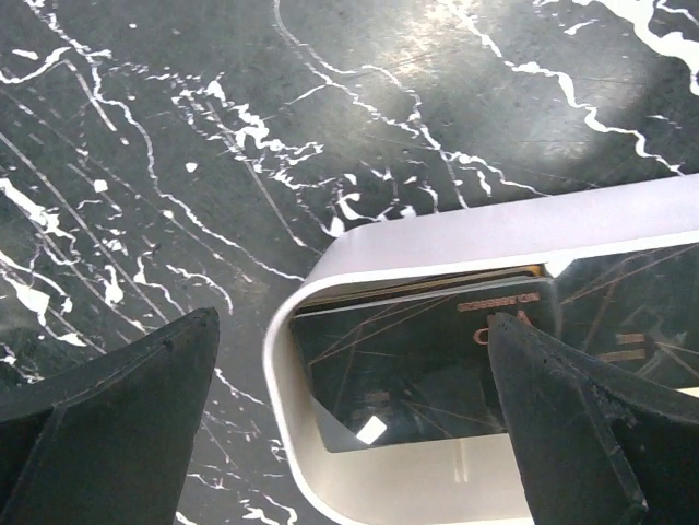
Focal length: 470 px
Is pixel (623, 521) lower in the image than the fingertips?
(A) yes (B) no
(A)
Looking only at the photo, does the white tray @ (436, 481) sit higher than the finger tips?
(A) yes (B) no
(B)
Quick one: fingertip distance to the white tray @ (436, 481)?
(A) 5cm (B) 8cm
(B)
